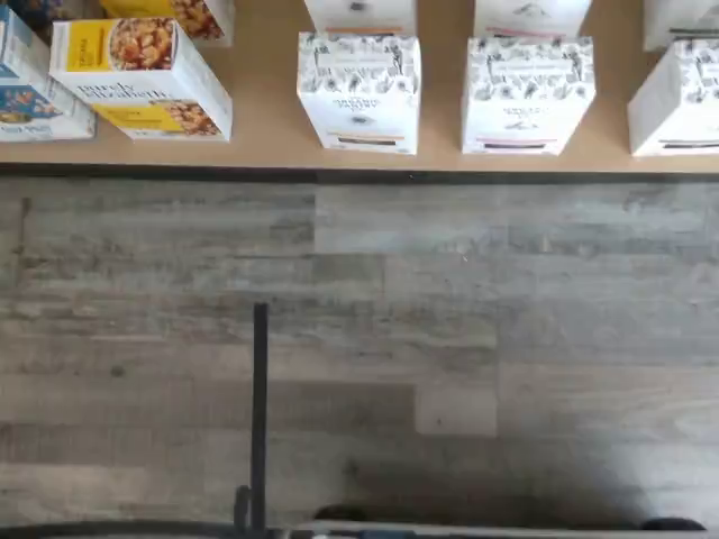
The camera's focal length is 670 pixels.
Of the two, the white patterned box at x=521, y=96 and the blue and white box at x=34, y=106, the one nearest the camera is the white patterned box.
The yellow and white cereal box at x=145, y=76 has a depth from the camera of 69.5 cm.
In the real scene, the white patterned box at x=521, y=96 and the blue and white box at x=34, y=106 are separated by 55.8 cm, point to point.
